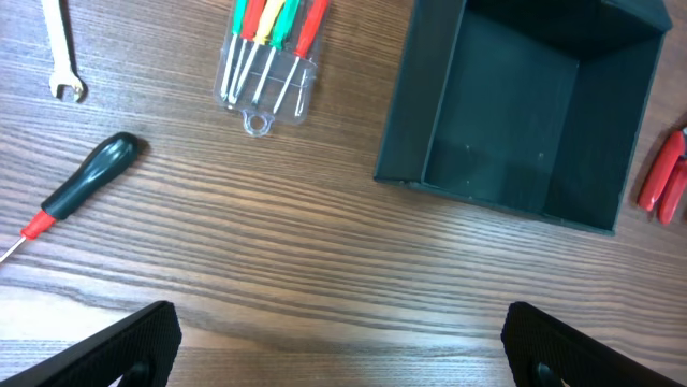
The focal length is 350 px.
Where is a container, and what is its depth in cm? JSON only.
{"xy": [513, 124], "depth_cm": 35.0}
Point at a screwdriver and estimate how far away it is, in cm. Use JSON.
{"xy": [113, 156], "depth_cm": 24.0}
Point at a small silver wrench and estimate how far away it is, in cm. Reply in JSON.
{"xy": [62, 79], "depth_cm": 24.0}
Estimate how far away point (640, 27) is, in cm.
29.2
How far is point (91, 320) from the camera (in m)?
0.262
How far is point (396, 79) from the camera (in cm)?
31.1
